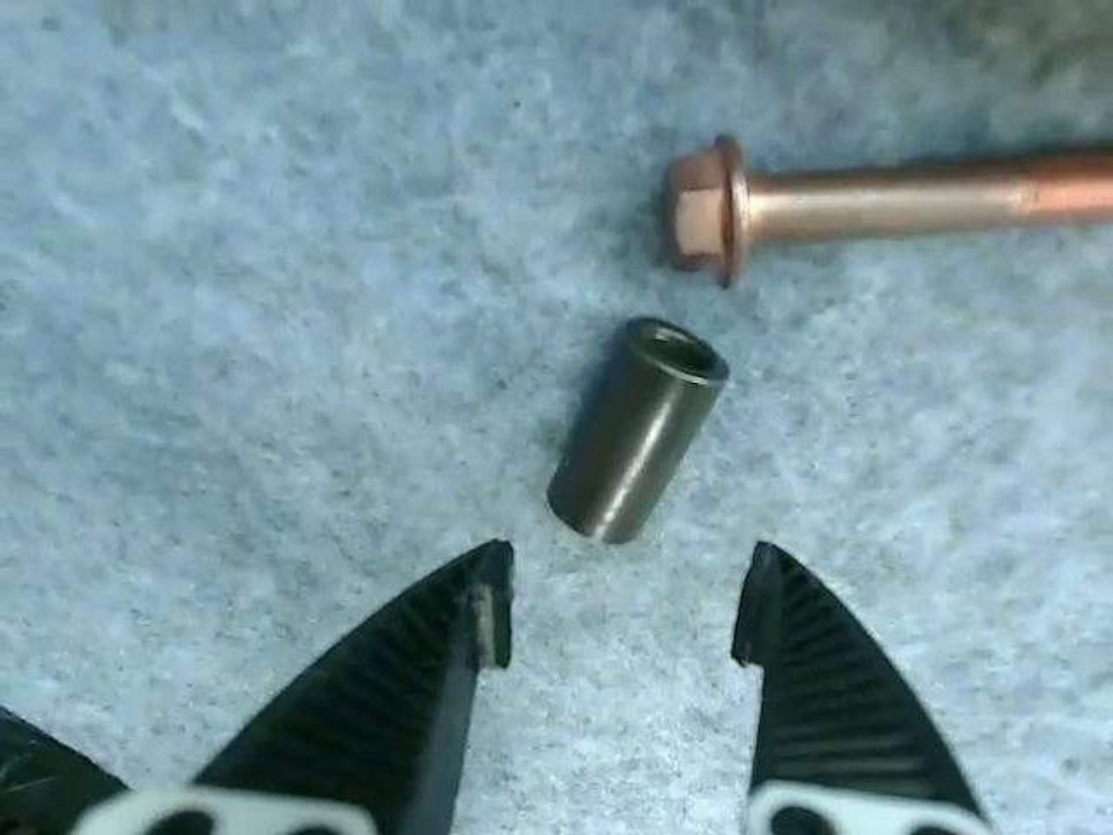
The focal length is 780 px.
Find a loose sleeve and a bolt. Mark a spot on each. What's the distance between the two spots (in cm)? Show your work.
Loose sleeve: pixel (639, 430), depth ≈ 12.6 cm
Bolt: pixel (870, 199), depth ≈ 10.6 cm
Offset in the image plane ≈ 4.3 cm
Depth offset = 12.6 - 10.6 = 2.0 cm
Total distance = √(offset in the image plane² + depth offset²) = √(4.3² + 2.0²) = 4.7 cm
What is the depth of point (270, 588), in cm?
16.0
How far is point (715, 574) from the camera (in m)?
0.153
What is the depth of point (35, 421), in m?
0.143
